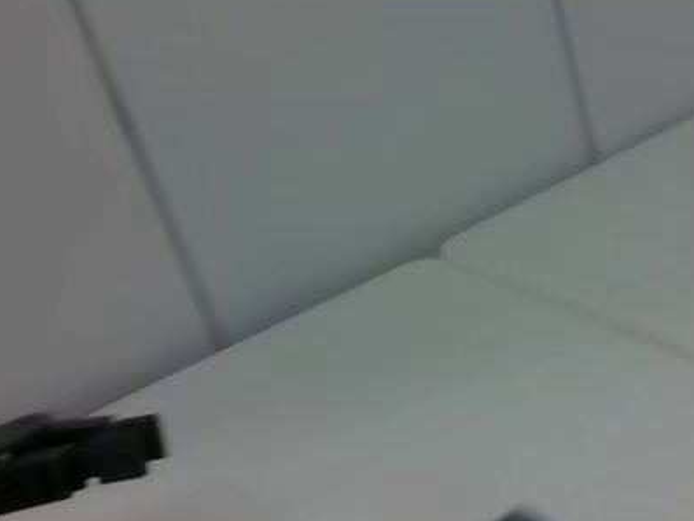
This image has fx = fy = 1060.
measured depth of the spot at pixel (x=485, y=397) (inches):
25.3
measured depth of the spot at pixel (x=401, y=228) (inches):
34.8
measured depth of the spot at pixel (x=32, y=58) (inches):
28.4
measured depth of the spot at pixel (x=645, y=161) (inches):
36.1
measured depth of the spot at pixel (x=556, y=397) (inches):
24.3
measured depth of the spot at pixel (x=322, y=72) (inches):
31.9
